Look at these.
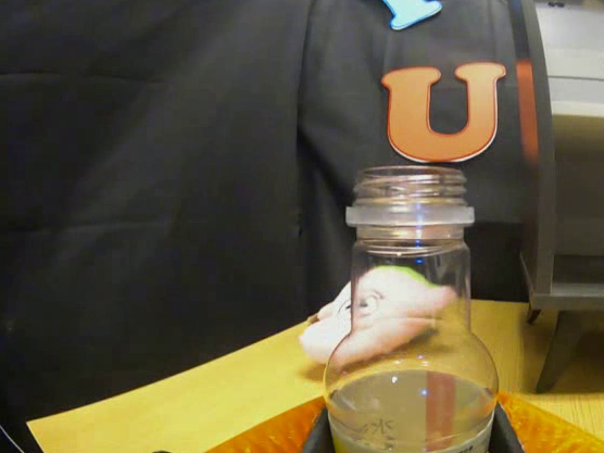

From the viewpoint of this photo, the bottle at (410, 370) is nine centimetres away.
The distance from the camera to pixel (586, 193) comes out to forty centimetres.
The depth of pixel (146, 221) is seventy-five centimetres.
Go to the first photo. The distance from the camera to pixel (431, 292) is nine centimetres.
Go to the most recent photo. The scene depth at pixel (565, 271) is thirty-two centimetres.
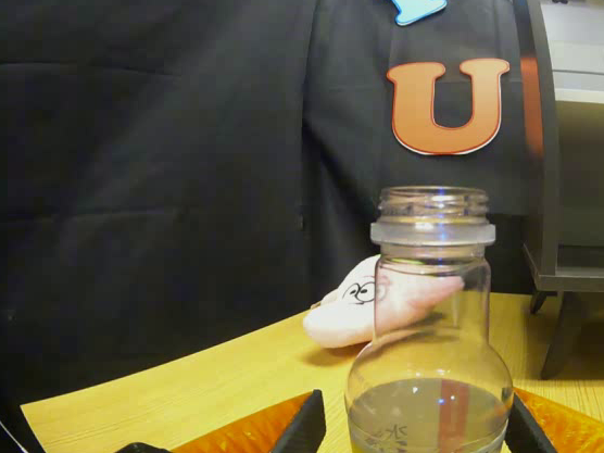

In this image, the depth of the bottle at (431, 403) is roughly nine centimetres.
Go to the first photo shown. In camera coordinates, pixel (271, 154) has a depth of ninety centimetres.
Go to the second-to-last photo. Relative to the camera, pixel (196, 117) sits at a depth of eighty centimetres.
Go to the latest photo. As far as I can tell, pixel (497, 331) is forty-five centimetres from the camera.
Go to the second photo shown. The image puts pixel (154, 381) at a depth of thirty-seven centimetres.
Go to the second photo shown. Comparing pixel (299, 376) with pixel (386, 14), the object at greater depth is pixel (386, 14).
